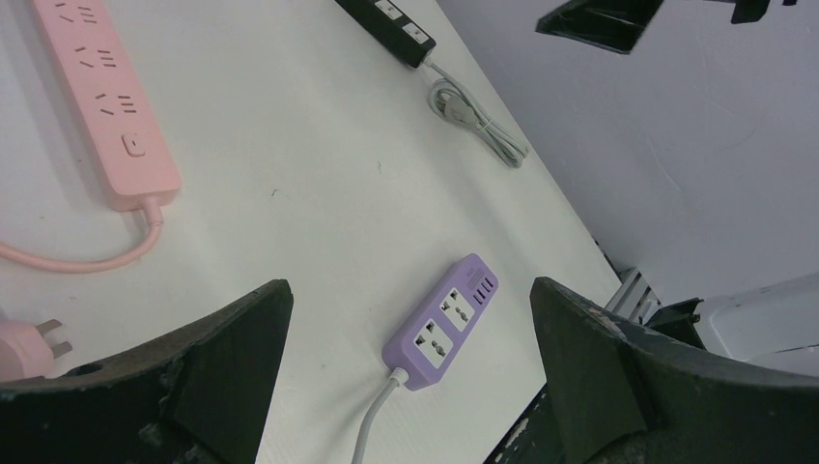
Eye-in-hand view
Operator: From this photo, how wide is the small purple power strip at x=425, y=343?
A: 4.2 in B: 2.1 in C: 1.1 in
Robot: B
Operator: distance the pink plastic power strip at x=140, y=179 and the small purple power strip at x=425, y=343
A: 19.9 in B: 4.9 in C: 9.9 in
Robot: C
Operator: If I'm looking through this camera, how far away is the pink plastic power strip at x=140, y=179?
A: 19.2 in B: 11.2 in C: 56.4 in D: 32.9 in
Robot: B
